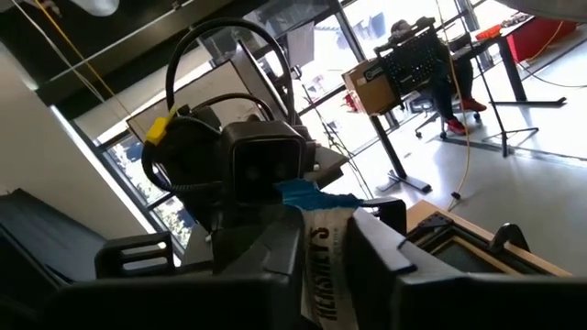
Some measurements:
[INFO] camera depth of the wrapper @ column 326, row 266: 8.9 cm
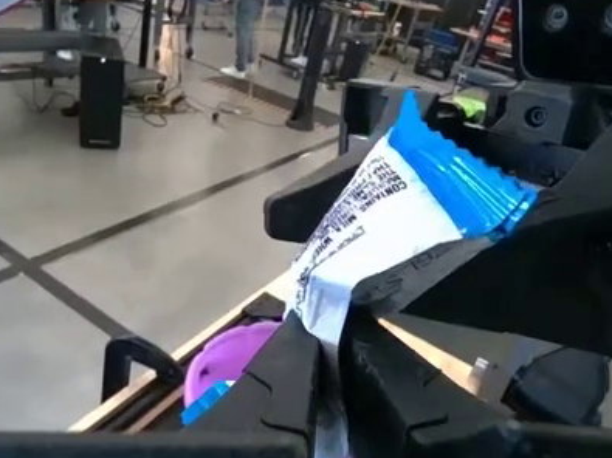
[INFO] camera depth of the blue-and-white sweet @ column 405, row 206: 9.7 cm
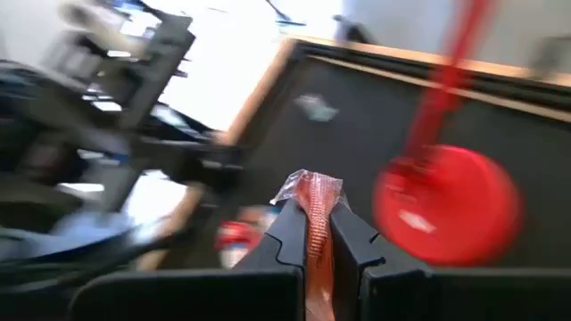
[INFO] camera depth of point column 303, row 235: 7.3 cm
